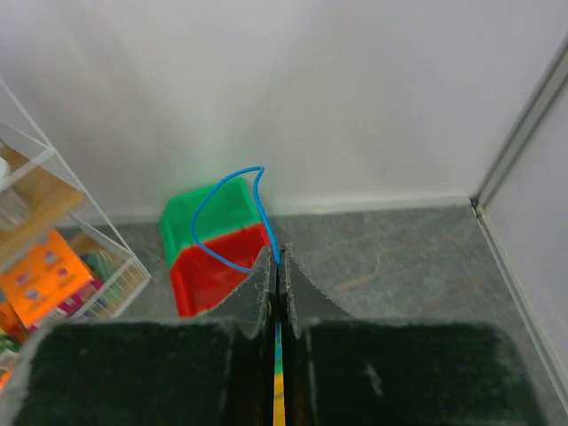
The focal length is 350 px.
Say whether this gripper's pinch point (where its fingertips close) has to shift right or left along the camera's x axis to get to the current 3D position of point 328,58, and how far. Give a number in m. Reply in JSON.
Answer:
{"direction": "right", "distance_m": 0.068}

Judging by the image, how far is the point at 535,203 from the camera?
57.6 centimetres

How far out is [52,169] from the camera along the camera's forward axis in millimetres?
462

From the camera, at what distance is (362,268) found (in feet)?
2.05

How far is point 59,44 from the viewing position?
1.526ft

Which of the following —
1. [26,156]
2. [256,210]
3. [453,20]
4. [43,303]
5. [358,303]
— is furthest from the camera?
[256,210]

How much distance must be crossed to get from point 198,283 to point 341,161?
0.34 m

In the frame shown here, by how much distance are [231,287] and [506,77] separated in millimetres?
552

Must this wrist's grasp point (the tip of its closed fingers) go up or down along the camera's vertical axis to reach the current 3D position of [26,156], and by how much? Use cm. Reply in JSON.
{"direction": "up", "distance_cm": 8.7}

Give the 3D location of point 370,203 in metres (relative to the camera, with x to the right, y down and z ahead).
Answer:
(0.181, -0.020, 0.714)

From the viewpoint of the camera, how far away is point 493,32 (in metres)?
0.47

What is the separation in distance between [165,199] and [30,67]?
311 millimetres

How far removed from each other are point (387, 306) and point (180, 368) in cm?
59.1

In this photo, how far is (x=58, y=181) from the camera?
446 mm

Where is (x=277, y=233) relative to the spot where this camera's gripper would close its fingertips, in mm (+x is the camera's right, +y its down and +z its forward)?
(-8, 21, 532)

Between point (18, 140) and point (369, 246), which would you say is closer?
point (18, 140)

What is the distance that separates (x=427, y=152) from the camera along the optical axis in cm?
63.2

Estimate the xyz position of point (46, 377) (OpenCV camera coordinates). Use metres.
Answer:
(-0.021, 0.015, 0.031)

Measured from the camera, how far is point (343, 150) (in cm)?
62.4

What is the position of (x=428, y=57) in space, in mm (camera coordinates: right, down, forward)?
(208, -223, 491)

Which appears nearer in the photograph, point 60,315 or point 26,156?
point 26,156

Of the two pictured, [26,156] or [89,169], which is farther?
[89,169]

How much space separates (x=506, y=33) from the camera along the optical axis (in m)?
0.47

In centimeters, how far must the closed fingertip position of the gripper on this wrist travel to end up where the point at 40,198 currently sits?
41.4

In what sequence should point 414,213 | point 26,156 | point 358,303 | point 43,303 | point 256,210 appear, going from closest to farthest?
point 26,156 → point 43,303 → point 358,303 → point 256,210 → point 414,213

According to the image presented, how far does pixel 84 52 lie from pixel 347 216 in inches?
20.26

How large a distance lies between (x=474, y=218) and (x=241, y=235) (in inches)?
17.91
